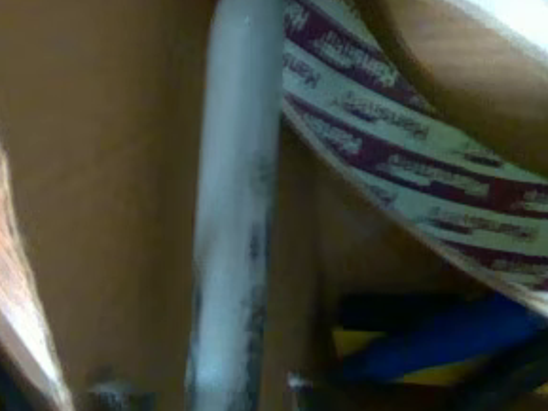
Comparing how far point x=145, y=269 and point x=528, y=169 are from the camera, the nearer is point x=145, y=269.
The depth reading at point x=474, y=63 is 13.8 centimetres.
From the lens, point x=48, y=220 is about 8.1 centimetres away.
